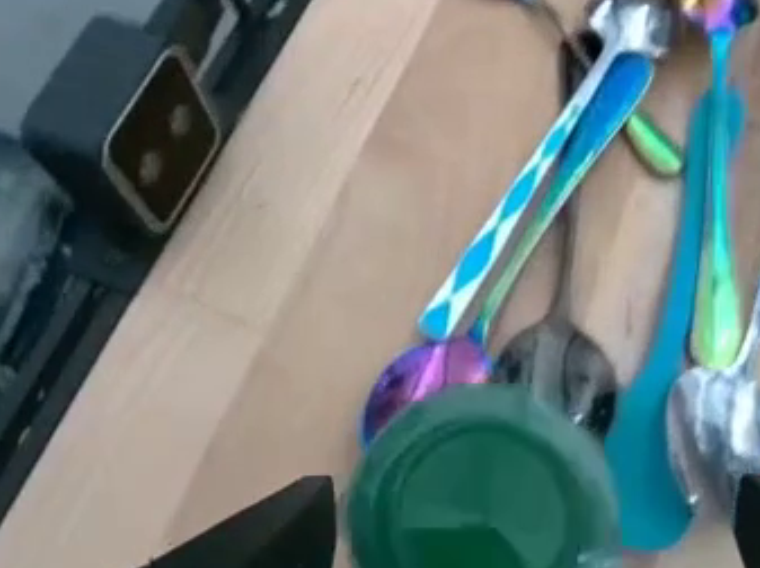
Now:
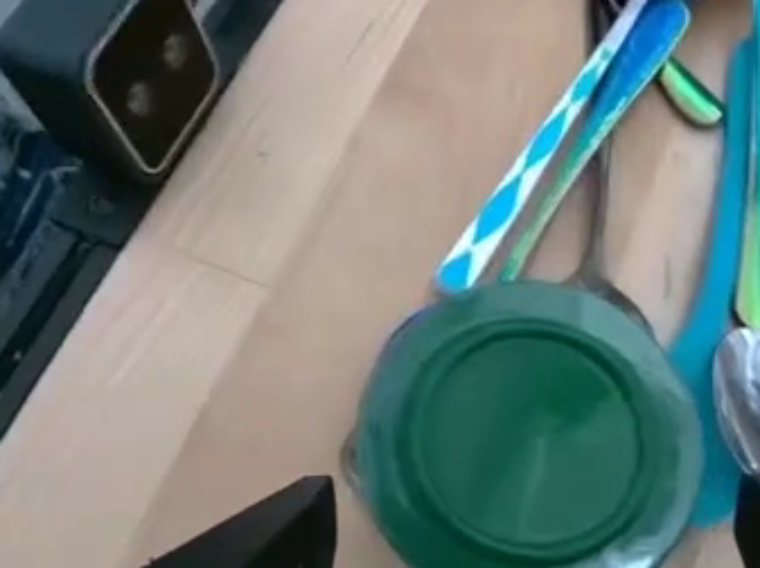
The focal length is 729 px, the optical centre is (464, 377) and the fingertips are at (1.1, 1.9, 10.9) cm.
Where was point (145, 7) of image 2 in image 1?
[154, 87]
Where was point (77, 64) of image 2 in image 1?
[98, 145]
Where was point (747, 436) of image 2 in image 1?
[692, 470]
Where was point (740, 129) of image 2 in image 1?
[698, 183]
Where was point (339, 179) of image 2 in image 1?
[331, 227]
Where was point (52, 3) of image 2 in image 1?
[73, 90]
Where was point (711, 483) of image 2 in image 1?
[656, 516]
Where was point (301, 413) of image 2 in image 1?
[298, 445]
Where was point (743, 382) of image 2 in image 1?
[691, 420]
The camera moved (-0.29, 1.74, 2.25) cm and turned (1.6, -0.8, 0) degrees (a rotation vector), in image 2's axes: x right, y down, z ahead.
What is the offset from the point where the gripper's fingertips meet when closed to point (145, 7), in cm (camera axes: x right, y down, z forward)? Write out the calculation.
In image 1: (154, 87)
Lens distortion: small
Corrected for the turn = (154, 87) rotated by (-1.6, 0.8, 0) degrees = (169, 112)
Shift in y = 112 - 7 = 105 px
Pixels from centre = 112 - 377 = -265 px
Depth = (focal length * move down - pixels from centre * move ahead) / shift = (729 * 1.74 - (-265) * 2.25) / 105 = (1268.46 - (-596.25)) / 105 = 1864.71 / 105 = 17.8 cm
Right of the camera = (x - centre x) * depth / focal length = (145 - 464) * 17.8 / 729 = -7.8 cm
Down from the camera = (y - centre y) * depth / focal length = (7 - 377) * 17.8 / 729 = -9.0 cm
Offset = (right, down, depth) - fingertips = (-7.8, -9.0, 17.8) - (1.1, 1.9, 10.9) = (-8.9, -10.9, 6.9) cm
Between the fingers? no
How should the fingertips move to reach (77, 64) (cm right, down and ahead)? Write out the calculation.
In image 1: (98, 145)
Lens distortion: small
Corrected for the turn = (98, 145) rotated by (-1.6, 0.8, 0) degrees = (114, 169)
Shift in y = 169 - 64 = 105 px
Pixels from centre = 169 - 377 = -208 px
Depth = (focal length * move down - pixels from centre * move ahead) / shift = (729 * 1.74 - (-208) * 2.25) / 105 = (1268.46 - (-468)) / 105 = 1736.46 / 105 = 16.5 cm
Right of the camera = (x - centre x) * depth / focal length = (77 - 464) * 16.5 / 729 = -8.8 cm
Down from the camera = (y - centre y) * depth / focal length = (64 - 377) * 16.5 / 729 = -7.1 cm
Offset = (right, down, depth) - fingertips = (-8.8, -7.1, 16.5) - (1.1, 1.9, 10.9) = (-9.9, -9.0, 5.6) cm
Between the fingers? no
